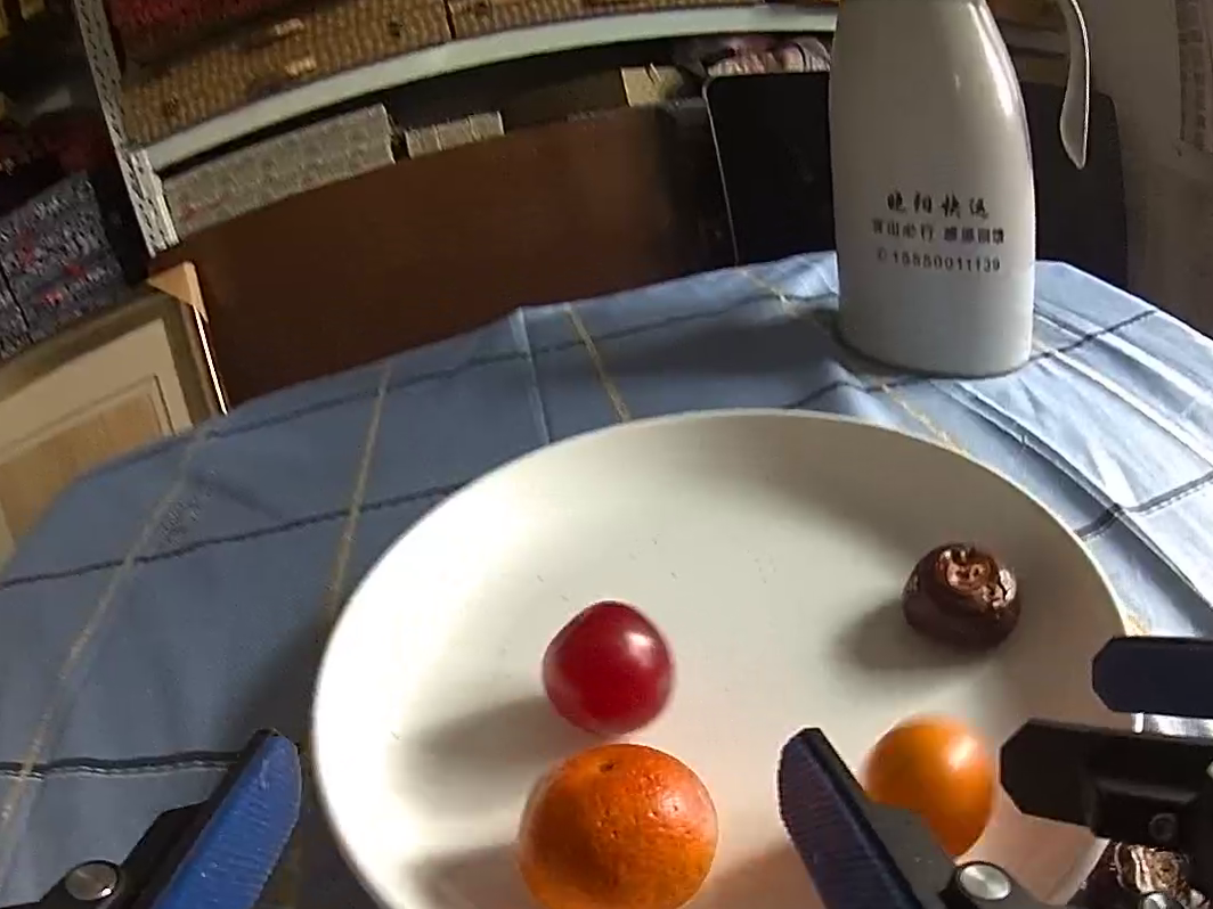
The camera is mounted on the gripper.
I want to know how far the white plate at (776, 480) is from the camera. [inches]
11.3 in.
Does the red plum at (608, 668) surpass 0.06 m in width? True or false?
False.
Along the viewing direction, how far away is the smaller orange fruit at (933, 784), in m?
0.127 m.
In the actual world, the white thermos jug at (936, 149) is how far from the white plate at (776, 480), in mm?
229 mm.
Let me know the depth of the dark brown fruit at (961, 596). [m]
0.192 m.
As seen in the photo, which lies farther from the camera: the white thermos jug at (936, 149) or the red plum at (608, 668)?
The white thermos jug.
